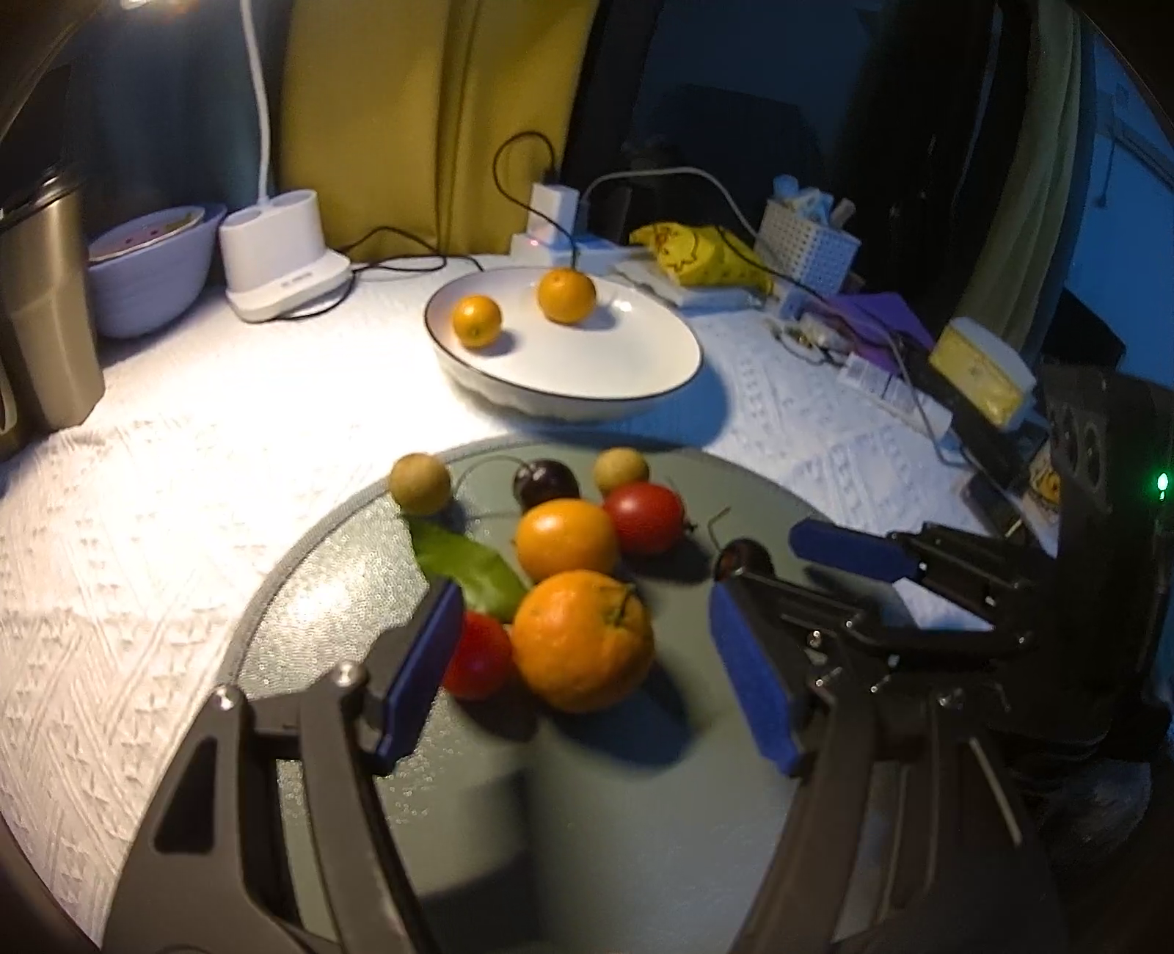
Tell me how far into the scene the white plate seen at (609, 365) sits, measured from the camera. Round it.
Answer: Approximately 29 cm
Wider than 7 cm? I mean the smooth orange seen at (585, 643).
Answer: No
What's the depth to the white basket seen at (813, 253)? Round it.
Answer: Approximately 42 cm
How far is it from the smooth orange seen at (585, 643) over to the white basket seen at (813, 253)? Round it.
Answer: Approximately 50 cm
